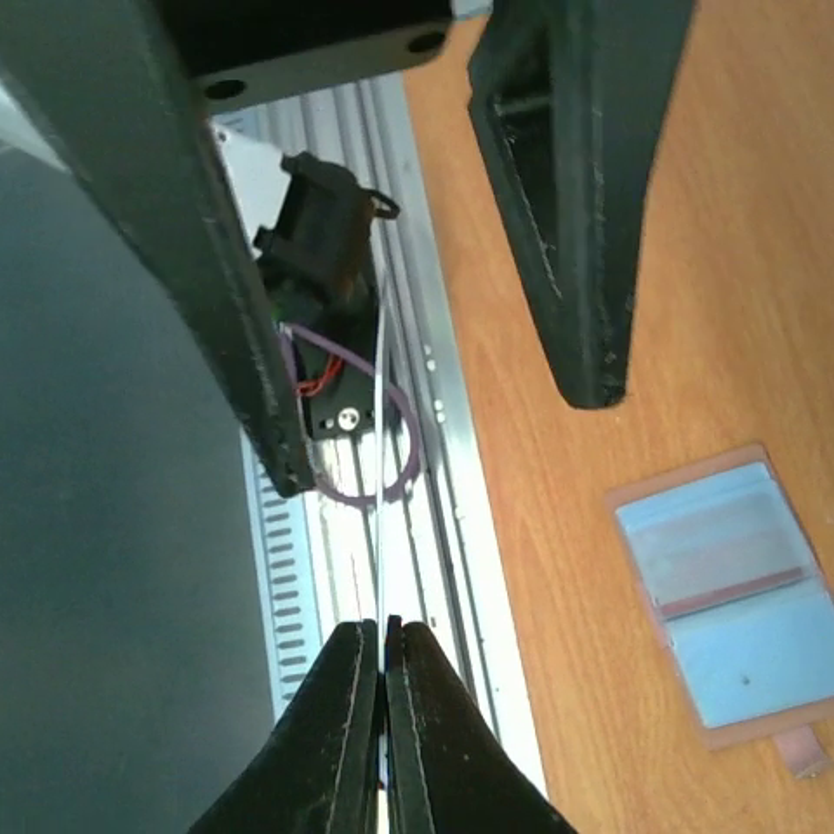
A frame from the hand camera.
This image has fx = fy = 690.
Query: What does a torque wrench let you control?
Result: How tightly a fastener is turned
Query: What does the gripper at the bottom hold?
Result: A thin white strand
Query: How wide does the hand have to open to take the card holder @ x=737, y=600 in inches? Just the number.
Result: 3.9
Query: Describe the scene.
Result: Black gripper fingers reach in from the top and bottom of the view, with a thin white strand running up from the bottom pair. Below them, a silver metal rail with a black device and a purple cable runs beside a wood-grain surface. A light blue, clear-covered item with a pinkish border lies on the wood, and a dark grey area fills the left side.
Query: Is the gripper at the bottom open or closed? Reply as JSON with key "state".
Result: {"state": "closed"}
